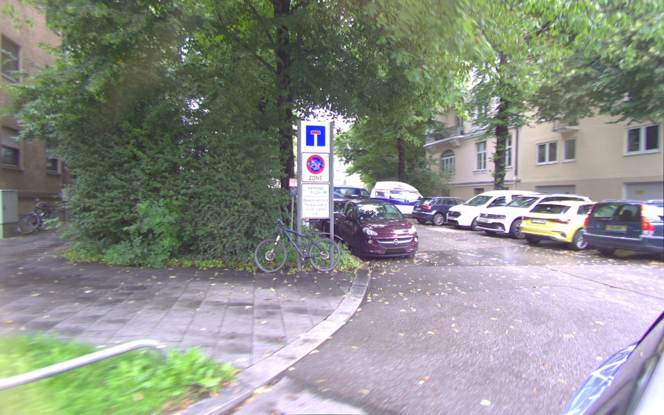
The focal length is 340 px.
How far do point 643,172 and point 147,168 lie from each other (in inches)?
876

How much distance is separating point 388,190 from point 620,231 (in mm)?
15205

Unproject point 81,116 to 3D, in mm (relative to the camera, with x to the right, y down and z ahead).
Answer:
(-5684, -1936, 7925)

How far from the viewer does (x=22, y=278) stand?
580cm

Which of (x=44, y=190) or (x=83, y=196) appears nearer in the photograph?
(x=83, y=196)

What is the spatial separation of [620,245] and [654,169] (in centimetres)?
1254

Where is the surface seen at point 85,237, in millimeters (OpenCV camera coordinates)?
(-5822, 788, 8252)

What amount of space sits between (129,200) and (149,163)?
0.91m

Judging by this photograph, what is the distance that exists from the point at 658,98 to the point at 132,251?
1368 cm

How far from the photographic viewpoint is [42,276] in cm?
595

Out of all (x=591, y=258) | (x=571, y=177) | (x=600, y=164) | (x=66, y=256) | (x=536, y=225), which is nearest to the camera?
(x=66, y=256)

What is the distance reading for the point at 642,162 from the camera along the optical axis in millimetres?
17458

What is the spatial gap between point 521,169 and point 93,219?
2599cm

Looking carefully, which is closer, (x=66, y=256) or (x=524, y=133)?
(x=66, y=256)

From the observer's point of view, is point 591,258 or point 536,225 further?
point 536,225

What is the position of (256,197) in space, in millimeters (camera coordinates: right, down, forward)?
(-1480, -119, 7150)

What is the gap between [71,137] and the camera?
783 cm

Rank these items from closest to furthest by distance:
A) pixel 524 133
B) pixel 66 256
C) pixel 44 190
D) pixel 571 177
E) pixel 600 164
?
pixel 66 256 < pixel 44 190 < pixel 600 164 < pixel 571 177 < pixel 524 133

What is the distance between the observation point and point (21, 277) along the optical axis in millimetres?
5875

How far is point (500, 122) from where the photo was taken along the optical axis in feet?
59.0

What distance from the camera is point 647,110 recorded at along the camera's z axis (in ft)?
33.7

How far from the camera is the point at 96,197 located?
7.58 m

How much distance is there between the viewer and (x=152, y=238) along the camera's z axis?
7883mm
